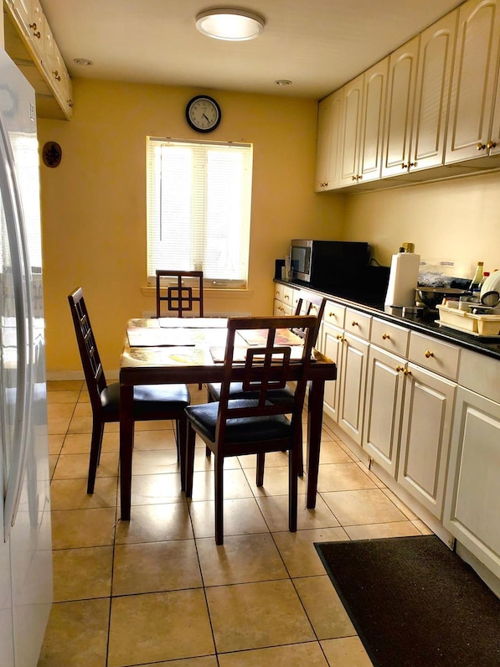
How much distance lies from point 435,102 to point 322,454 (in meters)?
2.09

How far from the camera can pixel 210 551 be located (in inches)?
83.4

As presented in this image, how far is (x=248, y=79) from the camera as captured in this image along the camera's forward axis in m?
3.90

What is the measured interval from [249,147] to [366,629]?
380 centimetres

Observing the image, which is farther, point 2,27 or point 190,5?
point 190,5

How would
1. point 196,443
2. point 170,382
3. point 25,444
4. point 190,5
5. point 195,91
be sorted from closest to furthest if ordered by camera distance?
point 25,444, point 170,382, point 190,5, point 196,443, point 195,91

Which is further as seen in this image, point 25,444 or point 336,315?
point 336,315

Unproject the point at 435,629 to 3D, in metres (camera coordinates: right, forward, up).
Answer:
(0.63, 1.74, -1.01)

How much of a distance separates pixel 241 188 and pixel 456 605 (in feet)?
11.8

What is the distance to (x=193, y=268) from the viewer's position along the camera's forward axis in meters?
4.56

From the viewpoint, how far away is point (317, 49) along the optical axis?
3.17 meters

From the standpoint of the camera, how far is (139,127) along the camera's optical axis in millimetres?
4184

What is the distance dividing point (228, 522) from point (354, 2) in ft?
8.51

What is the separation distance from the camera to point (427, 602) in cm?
187

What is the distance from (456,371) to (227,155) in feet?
10.2

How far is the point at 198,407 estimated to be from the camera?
2.40 metres

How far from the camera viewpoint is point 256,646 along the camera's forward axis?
1640mm

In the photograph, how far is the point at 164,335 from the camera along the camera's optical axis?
2649 mm

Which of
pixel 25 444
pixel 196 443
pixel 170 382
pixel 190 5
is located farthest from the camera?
pixel 196 443

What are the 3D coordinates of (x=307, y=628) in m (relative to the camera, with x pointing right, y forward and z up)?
(0.20, 1.72, -0.99)

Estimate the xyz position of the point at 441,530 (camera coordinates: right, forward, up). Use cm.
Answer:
(84, 224, -87)

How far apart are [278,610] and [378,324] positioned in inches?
58.3

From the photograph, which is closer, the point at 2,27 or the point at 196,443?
the point at 2,27
